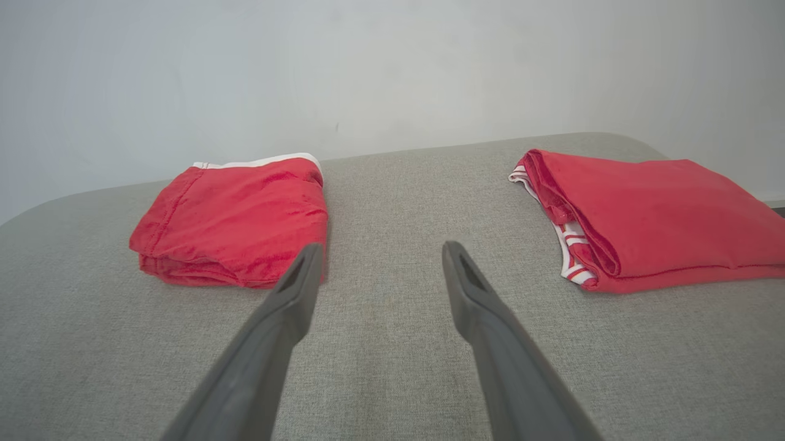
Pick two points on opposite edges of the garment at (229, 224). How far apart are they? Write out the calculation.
Real span ≈ 16.6 cm
Opposite edges: (132, 233), (327, 217)
Span in the image = √((327 - 132)² + (233 - 217)²) = 196 px
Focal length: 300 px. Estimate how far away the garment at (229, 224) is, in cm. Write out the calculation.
Distance from the camera = focal length · real span / span in the image = 300 · 16.6 / 196 = 25.4 cm
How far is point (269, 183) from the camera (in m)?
0.305
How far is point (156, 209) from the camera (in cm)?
27.4
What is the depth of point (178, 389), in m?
0.201
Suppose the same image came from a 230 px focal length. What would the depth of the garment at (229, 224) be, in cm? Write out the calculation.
Distance from the camera = focal length · real span / span in the image = 230 · 16.6 / 196 = 19.5 cm
